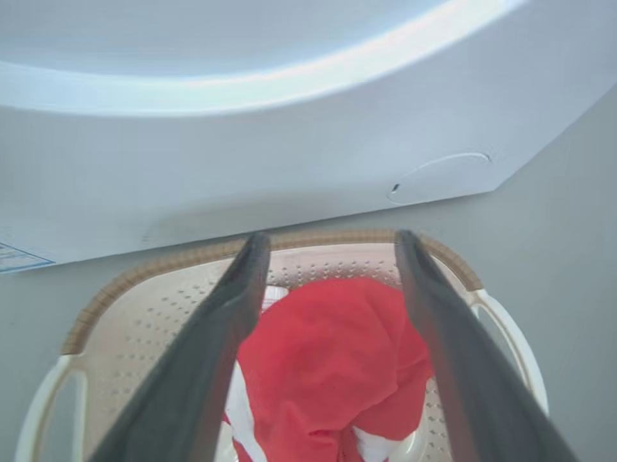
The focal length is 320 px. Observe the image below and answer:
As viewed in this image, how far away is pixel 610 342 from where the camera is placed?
353 mm

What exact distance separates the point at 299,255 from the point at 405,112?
5.67 inches

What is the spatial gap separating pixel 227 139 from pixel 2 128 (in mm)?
127

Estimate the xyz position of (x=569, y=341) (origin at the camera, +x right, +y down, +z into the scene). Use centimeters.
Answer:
(31.6, 13.5, 35.7)

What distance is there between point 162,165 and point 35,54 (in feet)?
0.31

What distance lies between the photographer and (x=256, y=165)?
0.27 meters

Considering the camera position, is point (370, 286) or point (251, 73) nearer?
point (251, 73)

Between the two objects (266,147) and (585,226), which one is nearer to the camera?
(266,147)

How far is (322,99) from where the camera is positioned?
0.20 meters

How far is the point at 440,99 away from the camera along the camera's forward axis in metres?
0.22

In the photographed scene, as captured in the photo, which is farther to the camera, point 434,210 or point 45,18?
point 434,210

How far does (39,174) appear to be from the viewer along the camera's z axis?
9.54 inches

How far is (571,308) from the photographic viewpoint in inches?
14.59

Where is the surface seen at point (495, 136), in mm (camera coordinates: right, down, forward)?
(169, -86, 272)

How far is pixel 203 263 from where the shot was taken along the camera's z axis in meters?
0.27

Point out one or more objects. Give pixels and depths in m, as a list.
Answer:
- clothes [325,346]: 0.267 m

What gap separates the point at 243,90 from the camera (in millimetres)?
203

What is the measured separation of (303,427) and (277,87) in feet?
0.81
